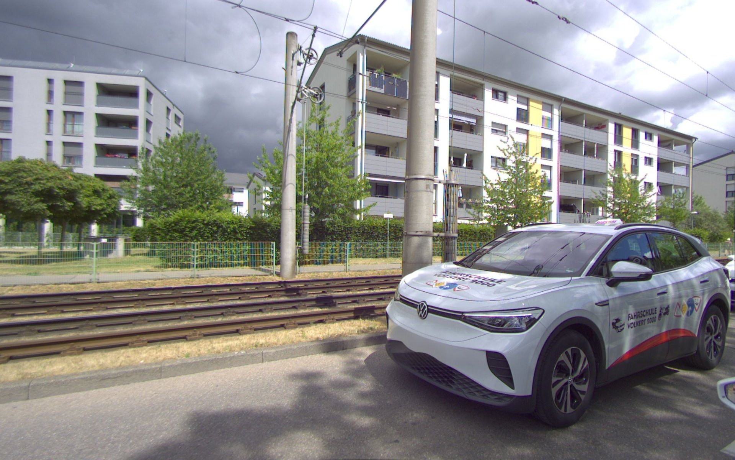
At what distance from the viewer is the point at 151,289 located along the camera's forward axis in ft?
31.3

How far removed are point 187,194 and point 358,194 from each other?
11.7 metres

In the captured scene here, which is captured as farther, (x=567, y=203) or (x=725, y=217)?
(x=725, y=217)

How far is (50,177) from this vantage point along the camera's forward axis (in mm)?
15103

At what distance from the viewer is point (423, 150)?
6019 millimetres

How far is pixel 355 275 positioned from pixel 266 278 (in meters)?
2.86

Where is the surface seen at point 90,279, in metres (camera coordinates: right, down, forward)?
(-7.67, 1.24, 10.33)

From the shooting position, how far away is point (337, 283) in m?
10.6

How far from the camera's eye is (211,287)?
1013 centimetres

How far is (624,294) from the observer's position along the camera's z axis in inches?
133

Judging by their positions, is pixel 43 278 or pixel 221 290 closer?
pixel 221 290

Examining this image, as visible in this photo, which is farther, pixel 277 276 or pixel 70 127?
pixel 70 127

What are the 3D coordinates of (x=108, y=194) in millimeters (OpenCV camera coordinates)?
(-14166, -2006, 20360)

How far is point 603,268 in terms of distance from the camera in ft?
11.4

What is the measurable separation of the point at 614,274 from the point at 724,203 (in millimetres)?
70510

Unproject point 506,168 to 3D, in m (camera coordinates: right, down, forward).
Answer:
(9.54, -4.29, 26.34)

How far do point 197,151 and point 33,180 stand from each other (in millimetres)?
8595

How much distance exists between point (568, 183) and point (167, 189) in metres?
34.2

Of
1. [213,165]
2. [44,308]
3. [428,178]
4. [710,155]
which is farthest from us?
[710,155]

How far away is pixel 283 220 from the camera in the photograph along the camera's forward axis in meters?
12.5

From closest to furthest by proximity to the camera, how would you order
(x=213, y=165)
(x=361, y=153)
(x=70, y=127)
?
(x=213, y=165) → (x=361, y=153) → (x=70, y=127)

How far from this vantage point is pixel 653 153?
43664 millimetres

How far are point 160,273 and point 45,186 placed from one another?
8190mm
